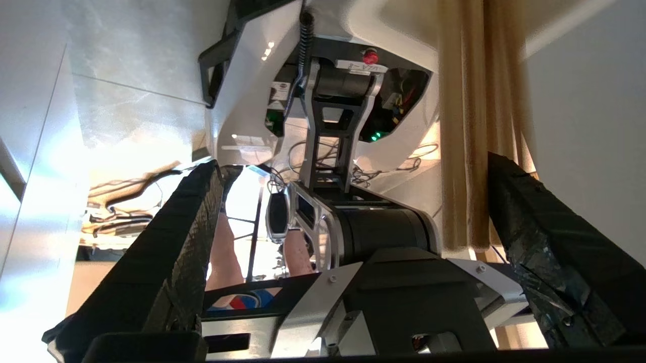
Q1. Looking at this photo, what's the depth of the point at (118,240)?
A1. 2096 mm

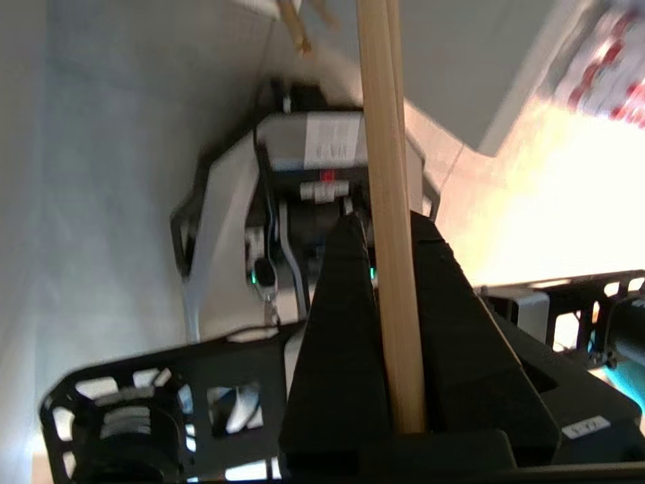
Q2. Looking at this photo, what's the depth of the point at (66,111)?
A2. 890 mm

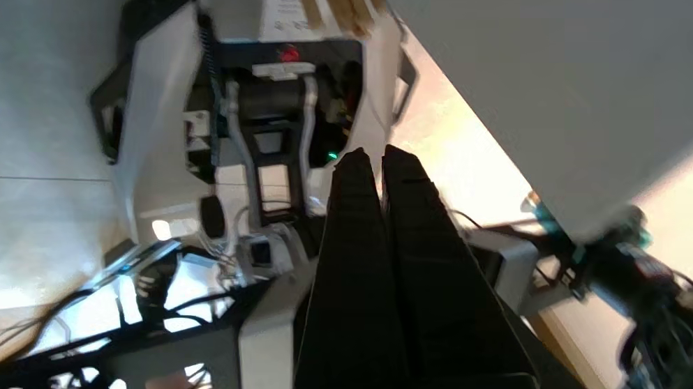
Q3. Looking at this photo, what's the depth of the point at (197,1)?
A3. 584 mm

